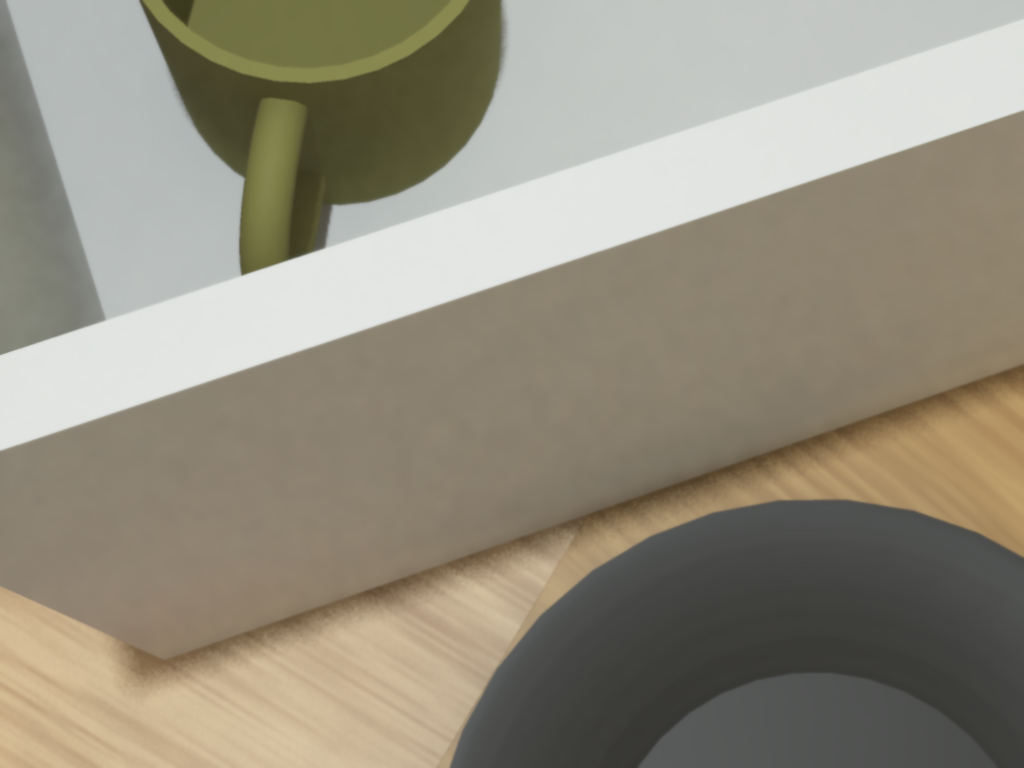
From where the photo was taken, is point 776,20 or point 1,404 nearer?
point 1,404

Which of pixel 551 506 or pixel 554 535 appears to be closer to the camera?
pixel 551 506

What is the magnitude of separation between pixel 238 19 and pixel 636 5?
0.094 m

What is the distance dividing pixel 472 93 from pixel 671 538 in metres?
0.107

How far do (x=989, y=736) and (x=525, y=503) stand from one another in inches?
4.71

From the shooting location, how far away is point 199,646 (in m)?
0.420

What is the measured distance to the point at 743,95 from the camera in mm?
448

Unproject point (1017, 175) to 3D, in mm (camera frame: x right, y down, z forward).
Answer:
(66, -27, 249)

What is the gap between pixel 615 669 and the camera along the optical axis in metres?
0.412

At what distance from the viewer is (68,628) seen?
423 mm

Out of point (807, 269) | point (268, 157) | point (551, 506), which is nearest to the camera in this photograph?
point (807, 269)

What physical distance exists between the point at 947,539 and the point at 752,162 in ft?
0.715

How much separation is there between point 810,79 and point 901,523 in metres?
0.109

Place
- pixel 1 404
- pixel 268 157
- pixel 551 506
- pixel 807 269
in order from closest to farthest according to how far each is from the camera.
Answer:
pixel 1 404 < pixel 807 269 < pixel 268 157 < pixel 551 506

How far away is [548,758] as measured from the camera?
1.338 ft

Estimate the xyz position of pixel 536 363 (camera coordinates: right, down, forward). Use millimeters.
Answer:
(3, -3, 259)

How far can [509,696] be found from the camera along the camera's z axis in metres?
0.407

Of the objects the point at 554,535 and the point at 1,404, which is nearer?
the point at 1,404

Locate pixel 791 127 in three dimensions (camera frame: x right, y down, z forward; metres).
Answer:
(0.032, -0.029, 0.217)

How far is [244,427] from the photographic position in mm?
237

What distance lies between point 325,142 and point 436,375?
0.165m

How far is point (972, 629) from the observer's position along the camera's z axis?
415 mm

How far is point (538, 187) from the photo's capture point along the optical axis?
0.707 ft
